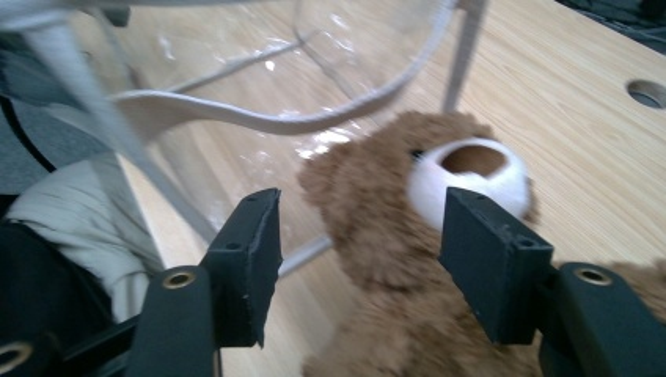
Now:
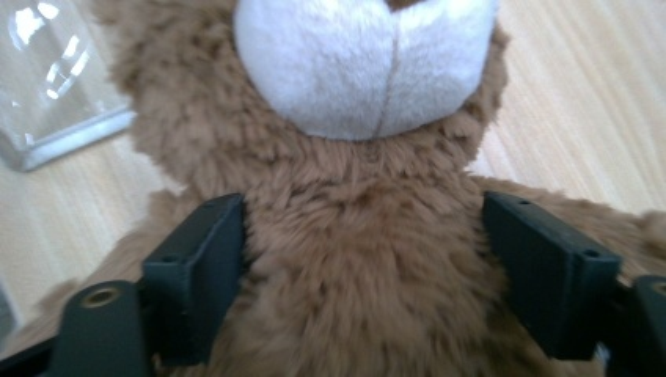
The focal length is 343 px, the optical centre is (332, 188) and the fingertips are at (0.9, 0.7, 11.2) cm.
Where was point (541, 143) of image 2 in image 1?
[574, 241]
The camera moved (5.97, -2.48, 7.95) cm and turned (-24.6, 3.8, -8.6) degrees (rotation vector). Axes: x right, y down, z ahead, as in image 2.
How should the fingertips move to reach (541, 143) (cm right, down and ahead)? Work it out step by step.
In image 1: (574, 241)
Lens distortion: small, but the parallax is too slight for a reliable depth
Depth by eye ~ 21.1 cm
Right of the camera = (x - centre x) * depth / focal length = (541 - 332) * 21.1 / 343 = 12.9 cm
Down from the camera = (y - centre y) * depth / focal length = (143 - 188) * 21.1 / 343 = -2.8 cm
Offset = (right, down, depth) - fingertips = (12.9, -2.8, 21.1) - (0.9, 0.7, 11.2) = (12.0, -3.5, 9.9) cm
Is that point where the fingertips would close? no
